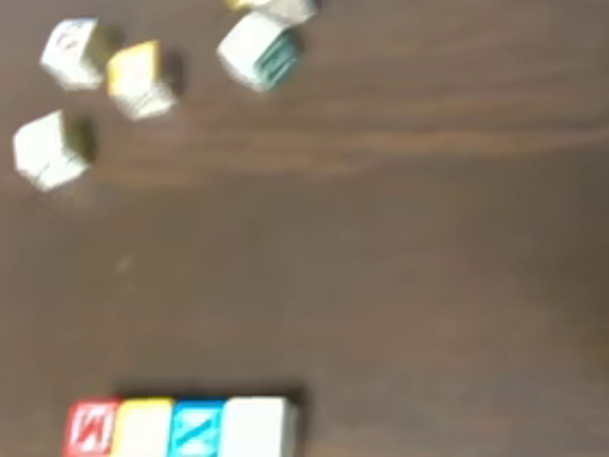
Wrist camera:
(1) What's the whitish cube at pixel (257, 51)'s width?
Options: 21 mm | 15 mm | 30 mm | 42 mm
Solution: 42 mm
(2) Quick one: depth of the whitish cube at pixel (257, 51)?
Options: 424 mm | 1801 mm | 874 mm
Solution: 424 mm
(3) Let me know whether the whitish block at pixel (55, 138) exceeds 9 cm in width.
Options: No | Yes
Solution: No
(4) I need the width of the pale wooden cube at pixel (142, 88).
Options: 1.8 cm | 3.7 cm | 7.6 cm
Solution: 3.7 cm
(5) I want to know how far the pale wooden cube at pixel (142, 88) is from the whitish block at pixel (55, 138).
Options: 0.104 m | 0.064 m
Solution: 0.064 m
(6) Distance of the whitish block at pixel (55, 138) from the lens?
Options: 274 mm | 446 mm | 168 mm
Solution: 446 mm
